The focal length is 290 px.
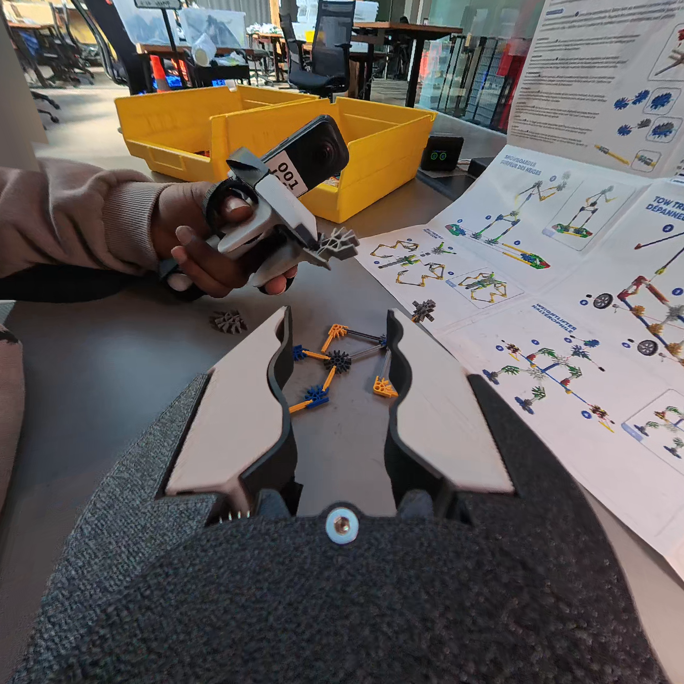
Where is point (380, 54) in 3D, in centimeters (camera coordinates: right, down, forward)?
(44.1, -330.5, 330.1)

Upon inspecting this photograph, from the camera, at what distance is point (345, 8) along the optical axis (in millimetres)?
2684

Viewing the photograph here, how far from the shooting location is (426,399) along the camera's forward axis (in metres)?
0.084

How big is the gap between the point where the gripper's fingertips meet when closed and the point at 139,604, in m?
0.126

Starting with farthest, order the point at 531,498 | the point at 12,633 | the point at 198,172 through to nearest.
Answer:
1. the point at 198,172
2. the point at 12,633
3. the point at 531,498

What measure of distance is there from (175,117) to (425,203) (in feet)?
1.602

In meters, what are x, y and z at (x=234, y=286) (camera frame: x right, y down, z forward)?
(-0.091, -0.047, 0.243)

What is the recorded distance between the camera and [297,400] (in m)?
0.214

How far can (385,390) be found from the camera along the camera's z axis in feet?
0.707

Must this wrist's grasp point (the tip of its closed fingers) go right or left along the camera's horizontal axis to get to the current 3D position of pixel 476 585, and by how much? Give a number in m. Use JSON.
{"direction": "right", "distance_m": 0.021}

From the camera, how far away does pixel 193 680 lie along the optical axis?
3.6 centimetres

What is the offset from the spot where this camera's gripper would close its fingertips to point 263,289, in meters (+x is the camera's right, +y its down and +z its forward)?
(-0.061, -0.026, 0.071)

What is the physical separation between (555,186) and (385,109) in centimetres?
35.6

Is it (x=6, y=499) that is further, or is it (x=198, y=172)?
(x=198, y=172)

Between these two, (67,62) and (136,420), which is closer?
(136,420)

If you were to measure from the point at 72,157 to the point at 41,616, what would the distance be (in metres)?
3.714

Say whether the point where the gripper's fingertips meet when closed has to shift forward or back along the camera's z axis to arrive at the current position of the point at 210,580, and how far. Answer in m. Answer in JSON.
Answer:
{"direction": "back", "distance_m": 0.108}

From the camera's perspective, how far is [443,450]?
70 millimetres

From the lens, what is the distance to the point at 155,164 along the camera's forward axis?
488 millimetres

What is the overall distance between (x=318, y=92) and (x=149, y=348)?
3.838 metres

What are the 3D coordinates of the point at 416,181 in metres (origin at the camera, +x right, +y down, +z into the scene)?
(0.145, -0.309, 0.553)

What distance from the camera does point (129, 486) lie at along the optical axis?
0.202 ft

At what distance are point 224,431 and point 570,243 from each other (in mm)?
399

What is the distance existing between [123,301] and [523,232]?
1.491 ft

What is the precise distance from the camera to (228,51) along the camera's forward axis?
78.98 inches

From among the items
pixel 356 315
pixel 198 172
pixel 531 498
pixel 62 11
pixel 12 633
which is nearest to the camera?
pixel 531 498

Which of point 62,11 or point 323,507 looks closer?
point 323,507
